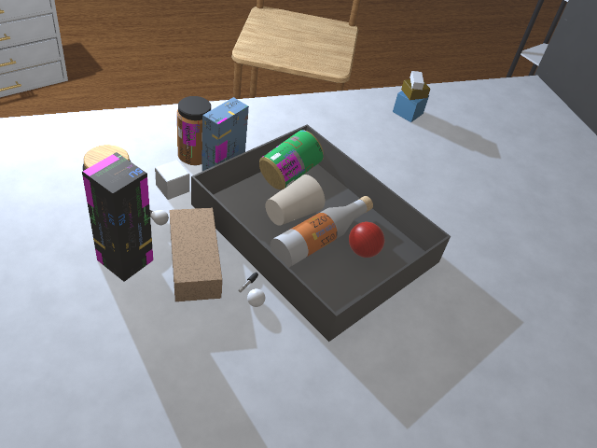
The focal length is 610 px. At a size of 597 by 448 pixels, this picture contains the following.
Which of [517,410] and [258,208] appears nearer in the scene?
[517,410]

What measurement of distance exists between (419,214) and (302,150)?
0.831ft

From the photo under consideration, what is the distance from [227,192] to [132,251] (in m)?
0.273

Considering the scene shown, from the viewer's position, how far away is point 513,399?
100.1 cm

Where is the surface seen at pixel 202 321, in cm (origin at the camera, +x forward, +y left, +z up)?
(103.1, 16.1, -16.4)

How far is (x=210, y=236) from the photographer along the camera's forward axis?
1.094 meters

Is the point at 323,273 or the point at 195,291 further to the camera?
the point at 323,273

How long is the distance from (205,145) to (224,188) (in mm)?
100

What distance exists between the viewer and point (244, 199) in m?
1.242

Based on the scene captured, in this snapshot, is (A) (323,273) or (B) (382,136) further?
(B) (382,136)

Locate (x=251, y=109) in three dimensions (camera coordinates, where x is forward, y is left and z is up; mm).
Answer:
(1460, 112, 272)

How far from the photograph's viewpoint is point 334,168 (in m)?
1.309

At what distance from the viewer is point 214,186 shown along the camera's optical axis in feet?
4.018

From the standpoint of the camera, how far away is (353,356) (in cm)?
102.1

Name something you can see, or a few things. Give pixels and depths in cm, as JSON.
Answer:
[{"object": "ball", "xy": [256, 298], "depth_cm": 104.4}, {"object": "bottle", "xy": [317, 231], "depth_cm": 112.7}, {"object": "block", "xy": [414, 91], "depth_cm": 145.3}, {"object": "box", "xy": [119, 215], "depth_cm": 95.7}]

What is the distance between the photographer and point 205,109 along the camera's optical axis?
47.93 inches

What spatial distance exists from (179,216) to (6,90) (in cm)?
187.5

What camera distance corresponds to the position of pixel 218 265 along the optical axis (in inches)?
41.38
